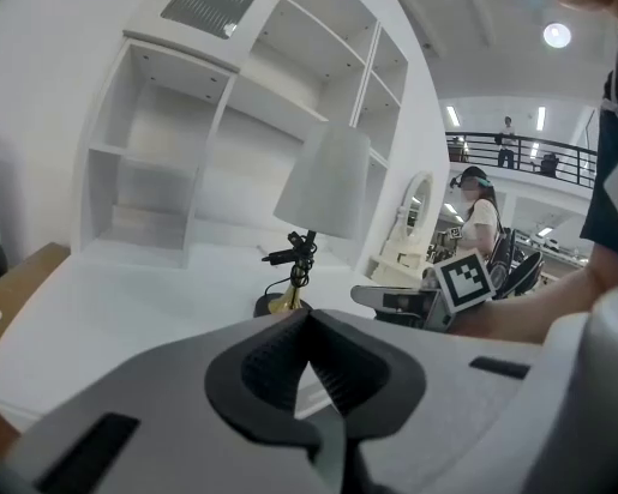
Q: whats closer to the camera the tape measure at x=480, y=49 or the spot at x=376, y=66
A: I can't see the tape measure here.
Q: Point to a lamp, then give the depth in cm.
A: x=328, y=178, 25.3 cm
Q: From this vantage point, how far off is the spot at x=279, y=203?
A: 28.9 cm
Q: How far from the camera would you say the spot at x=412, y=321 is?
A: 22.7 cm
